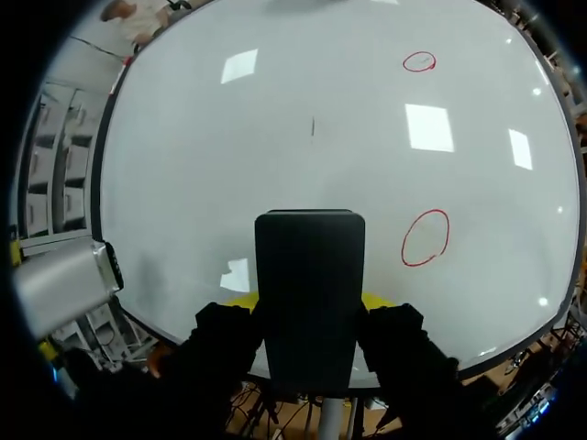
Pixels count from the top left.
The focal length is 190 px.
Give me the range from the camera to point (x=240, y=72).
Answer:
0.137 metres
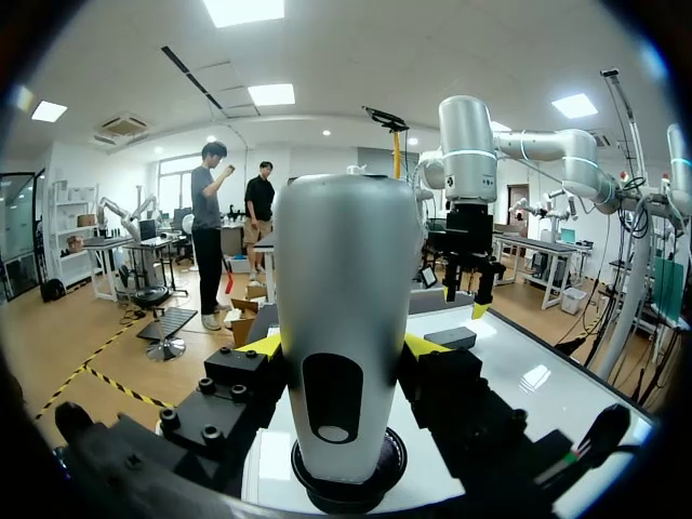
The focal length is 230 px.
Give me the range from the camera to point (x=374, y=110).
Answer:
1.318 metres
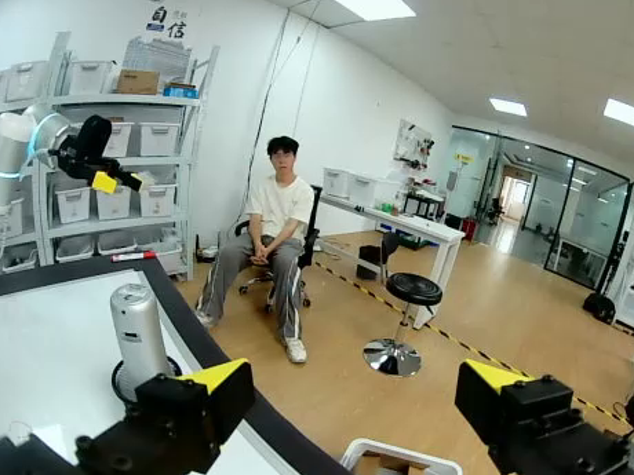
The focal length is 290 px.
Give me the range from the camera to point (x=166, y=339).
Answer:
0.451 metres
